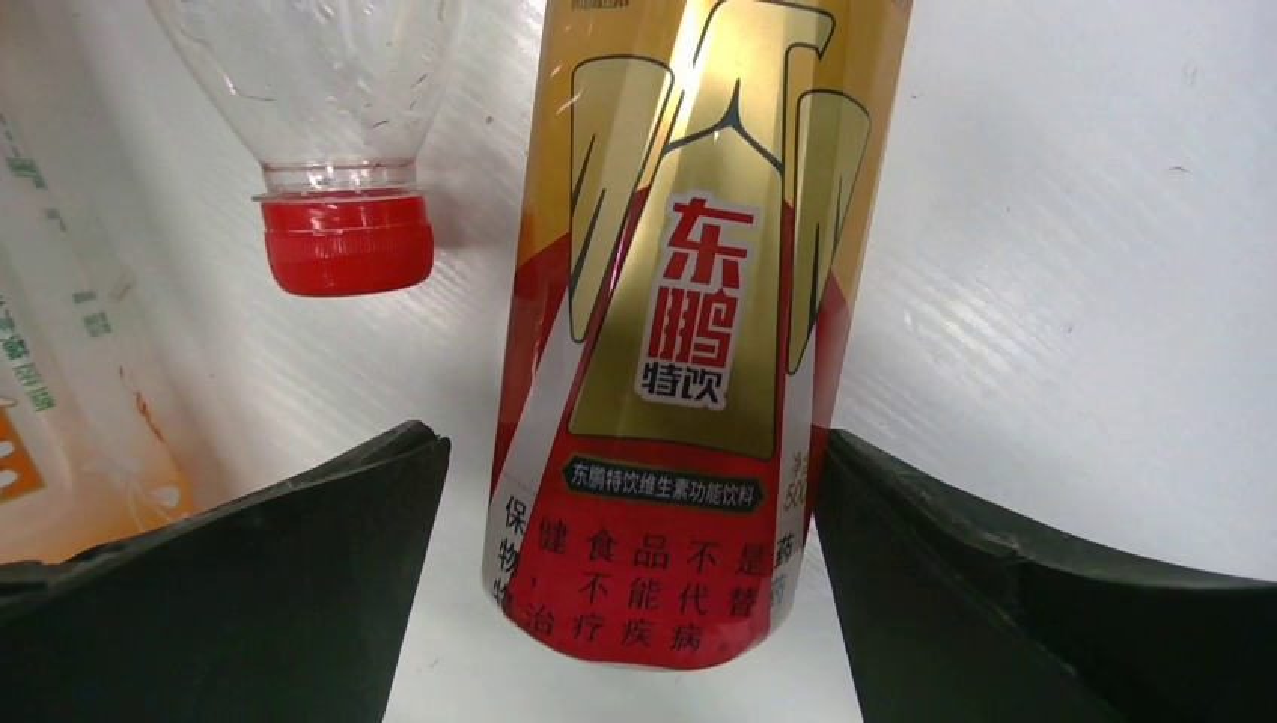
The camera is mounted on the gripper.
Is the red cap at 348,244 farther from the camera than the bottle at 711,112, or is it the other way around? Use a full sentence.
From the camera's viewpoint, the farther of the red cap at 348,244 and the bottle at 711,112 is the red cap.
